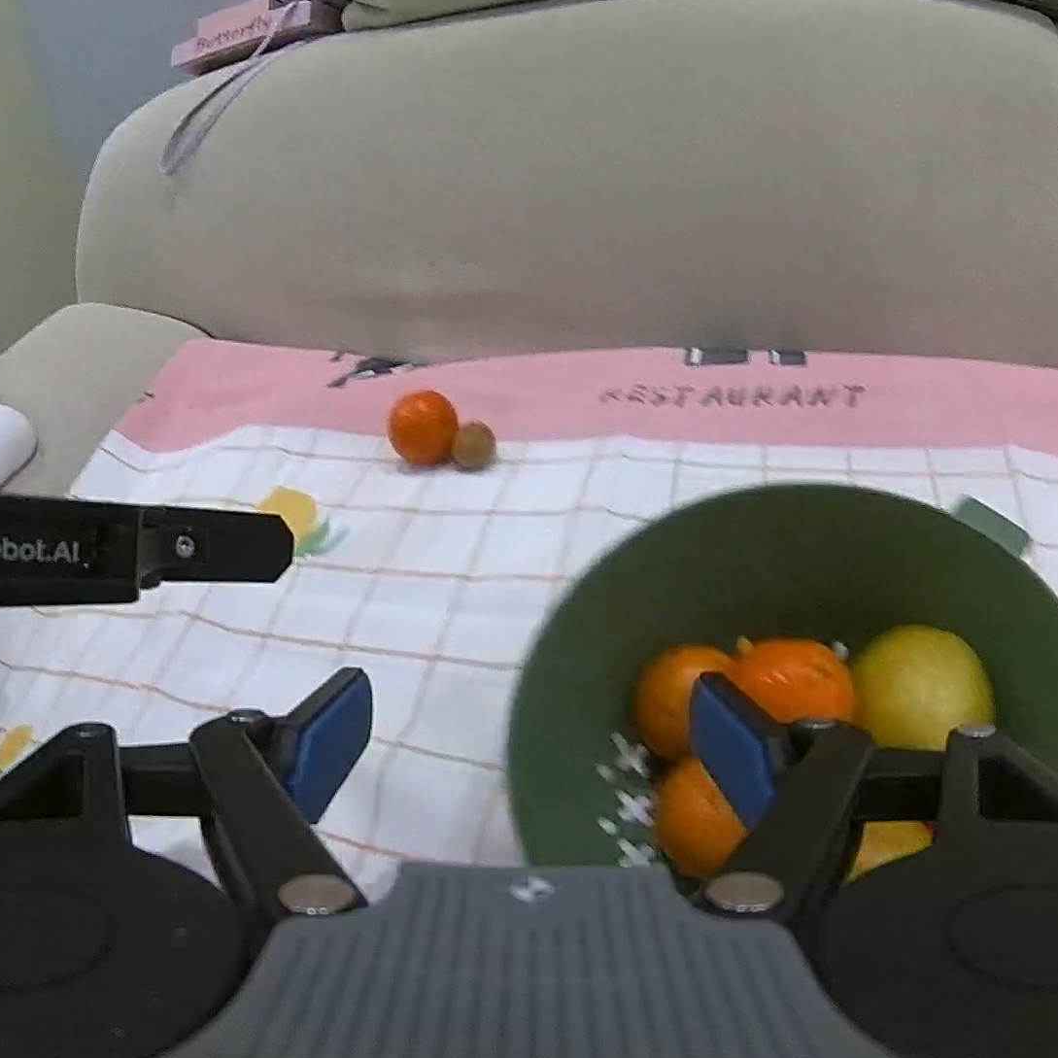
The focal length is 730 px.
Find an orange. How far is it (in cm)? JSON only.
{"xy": [660, 705], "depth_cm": 25.6}
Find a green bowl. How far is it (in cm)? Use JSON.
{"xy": [778, 561], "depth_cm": 27.6}
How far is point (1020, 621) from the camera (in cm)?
21.7
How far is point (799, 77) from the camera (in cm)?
42.0
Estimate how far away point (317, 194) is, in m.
0.56
